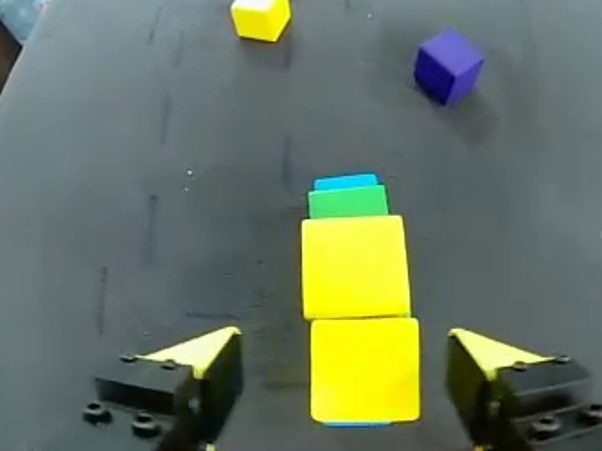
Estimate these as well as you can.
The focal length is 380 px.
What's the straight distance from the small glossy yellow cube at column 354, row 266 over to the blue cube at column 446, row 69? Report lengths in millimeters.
Around 151 millimetres.
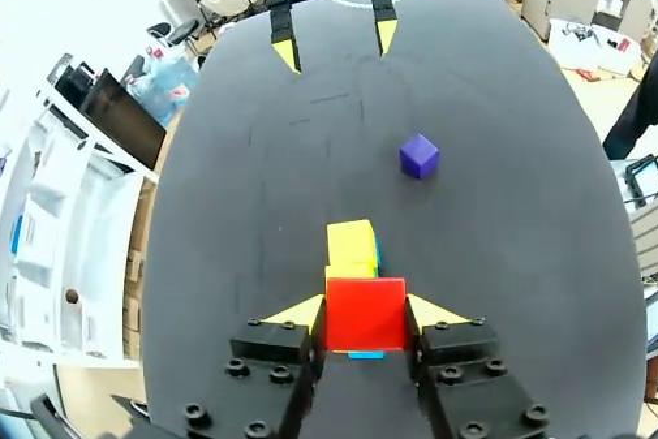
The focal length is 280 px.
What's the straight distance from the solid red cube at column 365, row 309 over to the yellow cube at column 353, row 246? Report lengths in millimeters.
Around 84 millimetres.
